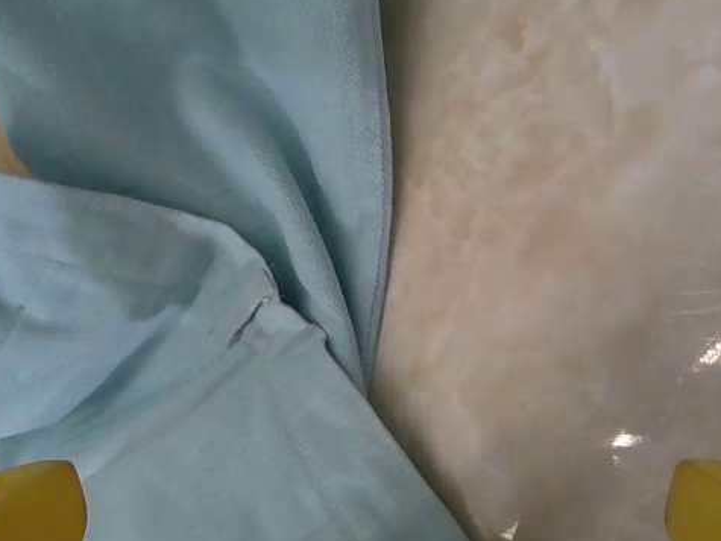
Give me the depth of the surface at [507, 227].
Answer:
It's roughly 24.1 cm from the lens.
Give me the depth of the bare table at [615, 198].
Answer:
It's roughly 21.8 cm from the lens.
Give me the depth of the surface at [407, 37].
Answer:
It's roughly 27.3 cm from the lens.
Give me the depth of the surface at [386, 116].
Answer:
It's roughly 25.1 cm from the lens.
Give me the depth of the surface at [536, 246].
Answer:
It's roughly 23.4 cm from the lens.
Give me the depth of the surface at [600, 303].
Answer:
It's roughly 21.9 cm from the lens.
